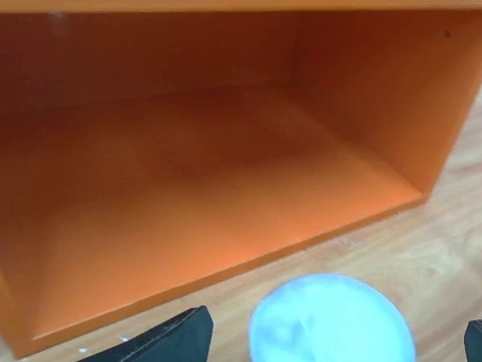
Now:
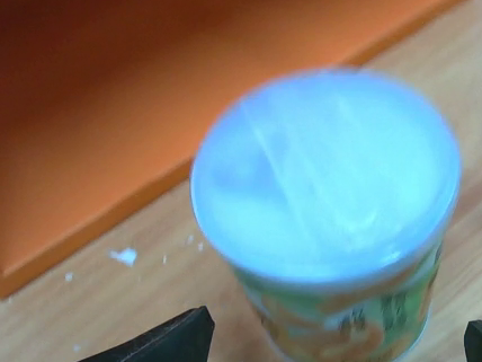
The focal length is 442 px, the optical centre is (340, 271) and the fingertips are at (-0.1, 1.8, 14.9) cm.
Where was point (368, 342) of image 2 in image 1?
out of view
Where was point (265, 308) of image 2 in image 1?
out of view
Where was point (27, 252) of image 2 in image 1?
[56, 326]
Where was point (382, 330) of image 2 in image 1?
out of view
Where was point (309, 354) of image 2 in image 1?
out of view
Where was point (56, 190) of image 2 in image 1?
[87, 276]
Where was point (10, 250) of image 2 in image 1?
[40, 319]
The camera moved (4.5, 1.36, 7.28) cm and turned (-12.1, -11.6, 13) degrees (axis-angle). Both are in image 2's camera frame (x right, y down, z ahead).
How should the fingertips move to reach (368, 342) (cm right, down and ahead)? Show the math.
Match in image 1: out of view, so can't triangulate
Depth ≈ 14.5 cm
Right of the camera = (x − centre x) × depth ÷ focal length = (368 − 340) × 14.5 ÷ 442 = 0.9 cm
Down from the camera = (y − centre y) × depth ÷ focal length = (342 − 271) × 14.5 ÷ 442 = 2.3 cm
Offset = (right, down, depth) − fingertips = (0.9, 2.3, 14.5) − (-0.1, 1.8, 14.9) = (1.0, 0.5, -0.4) cm
Between the fingers? yes
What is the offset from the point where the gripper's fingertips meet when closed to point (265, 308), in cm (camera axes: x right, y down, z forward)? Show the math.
Match in image 1: out of view, so can't triangulate
Depth ≈ 13.1 cm
Right of the camera = (x − centre x) × depth ÷ focal length = (265 − 340) × 13.1 ÷ 442 = -2.2 cm
Down from the camera = (y − centre y) × depth ÷ focal length = (308 − 271) × 13.1 ÷ 442 = 1.1 cm
Offset = (right, down, depth) − fingertips = (-2.2, 1.1, 13.1) − (-0.1, 1.8, 14.9) = (-2.1, -0.7, -1.8) cm
Between the fingers? no
